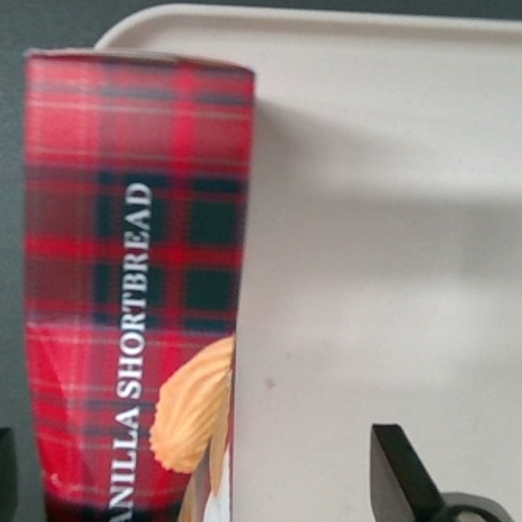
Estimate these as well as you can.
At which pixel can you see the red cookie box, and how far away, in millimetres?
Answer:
138,324, 106 mm
